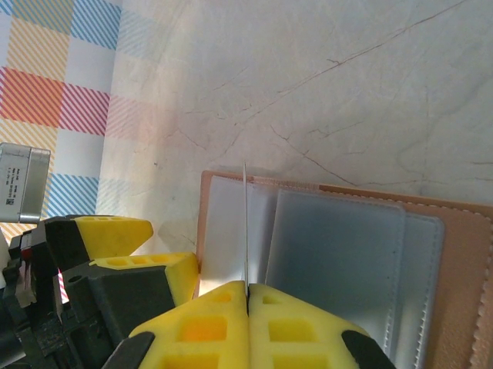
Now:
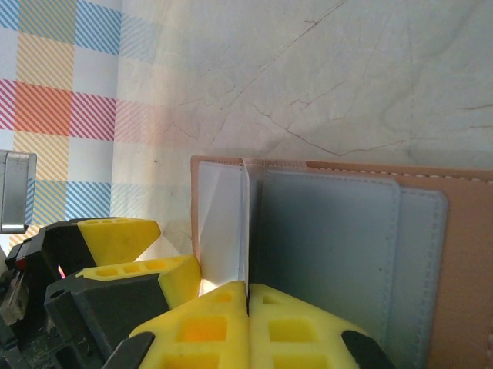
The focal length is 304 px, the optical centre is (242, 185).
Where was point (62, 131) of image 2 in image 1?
[50, 122]
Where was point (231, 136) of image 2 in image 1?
[244, 152]
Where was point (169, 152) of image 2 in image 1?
[172, 157]
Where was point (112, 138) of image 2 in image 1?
[102, 133]
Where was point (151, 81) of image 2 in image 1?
[154, 83]
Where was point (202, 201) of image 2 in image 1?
[210, 210]
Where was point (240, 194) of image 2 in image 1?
[254, 209]
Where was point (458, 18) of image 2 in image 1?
[469, 87]
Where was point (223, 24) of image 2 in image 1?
[242, 45]
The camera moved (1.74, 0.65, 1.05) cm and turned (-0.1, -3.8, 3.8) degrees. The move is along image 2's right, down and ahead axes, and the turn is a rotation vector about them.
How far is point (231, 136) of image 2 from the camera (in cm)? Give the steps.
Match in image 1: (244, 152)
Lens distortion: small
Without the rotation = (244, 152) rotated by (0.1, 3.8, -3.8) degrees = (262, 151)
Shift in x = 262 - 231 = 31 px
Pixels from centre = 262 - 242 = 20 px
Depth = (focal length * move right - pixels from centre * move ahead) / shift = (304 * 1.74 - 20 * 1.05) / 31 = (528.96 - 21) / 31 = 507.96 / 31 = 16.4 cm
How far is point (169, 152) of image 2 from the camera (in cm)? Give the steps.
Match in image 1: (172, 157)
Lens distortion: small
Without the rotation = (172, 157) rotated by (0.1, 3.8, -3.8) degrees = (191, 161)
Shift in x = 191 - 169 = 22 px
Pixels from centre = 191 - 242 = -51 px
Depth = (focal length * move right - pixels from centre * move ahead) / shift = (304 * 1.74 - (-51) * 1.05) / 22 = (528.96 - (-53.55)) / 22 = 582.51 / 22 = 26.5 cm
